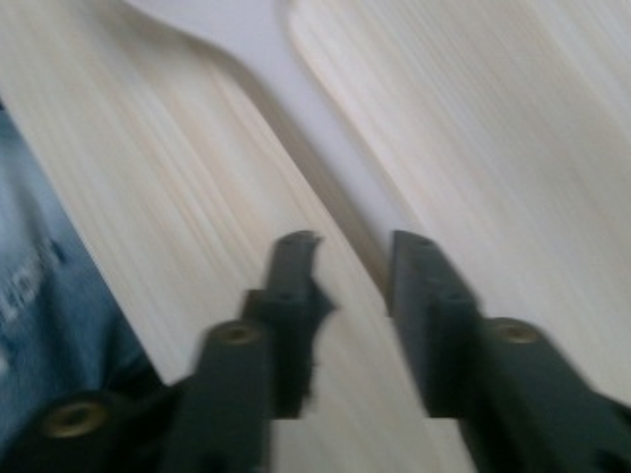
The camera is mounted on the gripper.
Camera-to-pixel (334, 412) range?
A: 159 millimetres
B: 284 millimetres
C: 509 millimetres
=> A: 159 millimetres
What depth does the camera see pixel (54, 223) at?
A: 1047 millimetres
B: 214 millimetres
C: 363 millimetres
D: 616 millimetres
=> B: 214 millimetres
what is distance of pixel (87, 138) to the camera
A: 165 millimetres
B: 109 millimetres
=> A: 165 millimetres
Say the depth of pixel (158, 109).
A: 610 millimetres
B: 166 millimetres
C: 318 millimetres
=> B: 166 millimetres
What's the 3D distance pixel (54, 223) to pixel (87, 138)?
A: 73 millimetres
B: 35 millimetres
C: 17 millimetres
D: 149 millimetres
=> A: 73 millimetres
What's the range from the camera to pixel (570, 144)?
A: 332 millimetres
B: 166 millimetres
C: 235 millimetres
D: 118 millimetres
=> B: 166 millimetres
